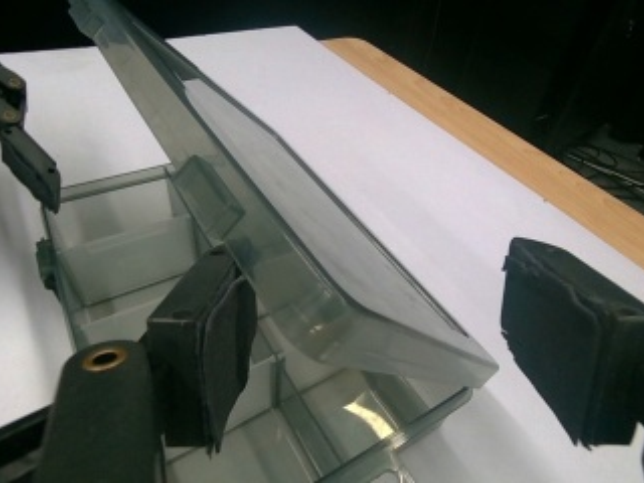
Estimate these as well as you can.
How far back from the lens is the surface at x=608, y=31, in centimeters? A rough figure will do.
118 centimeters
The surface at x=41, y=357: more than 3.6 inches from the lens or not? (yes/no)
Yes
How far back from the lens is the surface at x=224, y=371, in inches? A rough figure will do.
3 inches
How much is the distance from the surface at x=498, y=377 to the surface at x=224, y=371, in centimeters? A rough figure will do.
19 centimeters
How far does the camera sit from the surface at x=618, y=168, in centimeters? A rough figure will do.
163 centimeters
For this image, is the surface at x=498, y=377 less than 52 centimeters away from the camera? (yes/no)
Yes
